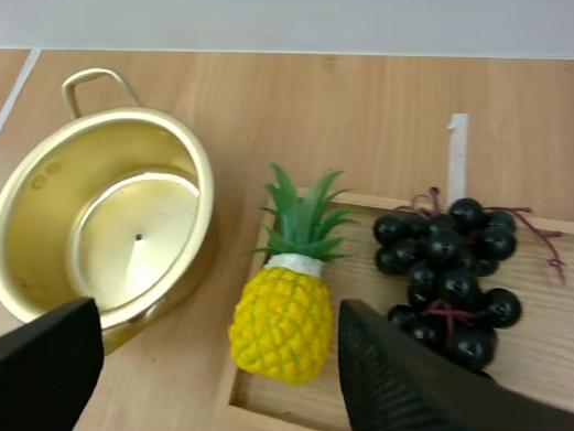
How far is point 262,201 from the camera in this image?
1.120 feet

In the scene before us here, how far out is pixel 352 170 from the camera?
33.8cm

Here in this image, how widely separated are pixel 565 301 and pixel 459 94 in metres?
0.173

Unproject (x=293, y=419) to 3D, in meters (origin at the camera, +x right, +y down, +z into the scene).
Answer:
(0.004, 0.126, 0.268)

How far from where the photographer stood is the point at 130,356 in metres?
0.311

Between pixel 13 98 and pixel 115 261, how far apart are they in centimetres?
25.1

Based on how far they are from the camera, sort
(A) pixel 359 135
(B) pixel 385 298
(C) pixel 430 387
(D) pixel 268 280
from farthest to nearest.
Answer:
(A) pixel 359 135 → (B) pixel 385 298 → (D) pixel 268 280 → (C) pixel 430 387

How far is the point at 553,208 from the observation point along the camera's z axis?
298 millimetres

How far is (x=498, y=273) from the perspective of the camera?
280mm

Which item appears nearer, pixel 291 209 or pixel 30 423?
pixel 30 423

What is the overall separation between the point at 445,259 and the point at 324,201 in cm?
8.3

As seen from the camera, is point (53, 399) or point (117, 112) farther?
point (117, 112)

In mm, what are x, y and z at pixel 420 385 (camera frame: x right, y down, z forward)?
(22, 28, 71)

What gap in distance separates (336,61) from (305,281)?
0.224 m

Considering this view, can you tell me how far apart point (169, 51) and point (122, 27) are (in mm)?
49

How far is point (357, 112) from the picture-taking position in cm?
35.7

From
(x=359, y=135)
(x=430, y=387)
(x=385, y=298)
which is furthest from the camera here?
(x=359, y=135)

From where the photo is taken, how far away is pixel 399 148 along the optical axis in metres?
0.337

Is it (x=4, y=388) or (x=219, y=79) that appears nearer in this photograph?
(x=4, y=388)

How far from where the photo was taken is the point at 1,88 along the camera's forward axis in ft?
1.493

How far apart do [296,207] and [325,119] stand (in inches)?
4.87

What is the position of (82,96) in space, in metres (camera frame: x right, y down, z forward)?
(-0.211, -0.123, 0.426)

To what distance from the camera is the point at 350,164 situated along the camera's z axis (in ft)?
1.114
